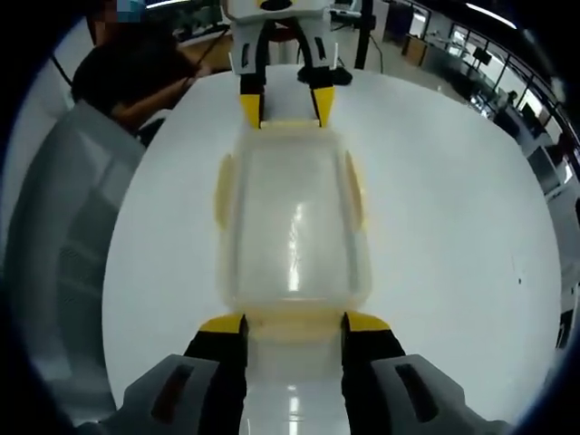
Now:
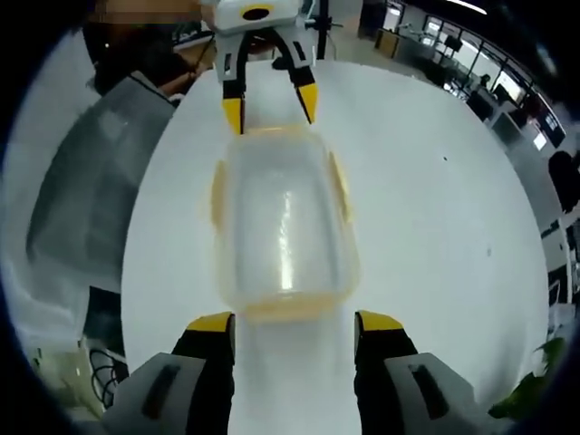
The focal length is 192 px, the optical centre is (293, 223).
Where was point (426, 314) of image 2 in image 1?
out of view
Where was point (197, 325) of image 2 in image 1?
on the gripper
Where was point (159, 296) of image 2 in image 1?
out of view
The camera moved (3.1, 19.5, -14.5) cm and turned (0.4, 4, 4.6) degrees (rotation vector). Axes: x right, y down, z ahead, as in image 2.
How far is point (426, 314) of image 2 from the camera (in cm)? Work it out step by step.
Same point in image 1: out of view, so can't triangulate
Estimated depth ~ 17.9 cm
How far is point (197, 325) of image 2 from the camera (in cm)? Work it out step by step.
Same point in image 1: it moves with the camera, so can't triangulate
Estimated depth ~ 8.4 cm
